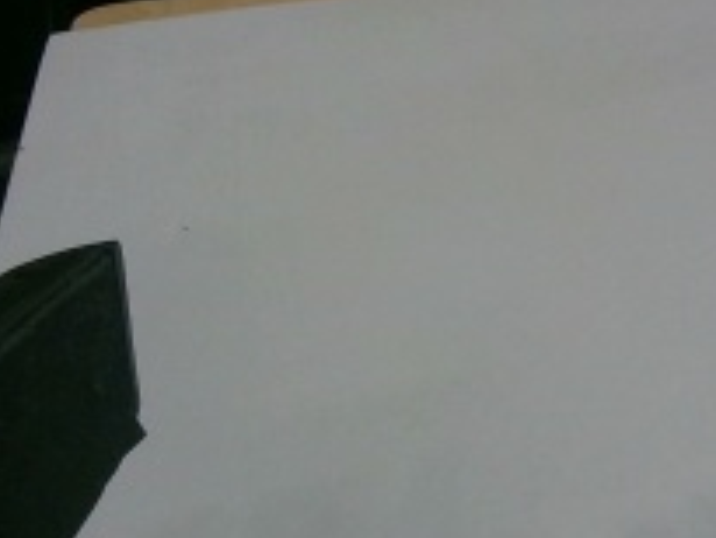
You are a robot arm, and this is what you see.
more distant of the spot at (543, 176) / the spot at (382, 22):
the spot at (382, 22)
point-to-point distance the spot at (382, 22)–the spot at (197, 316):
23 cm
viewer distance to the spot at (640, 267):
23 cm
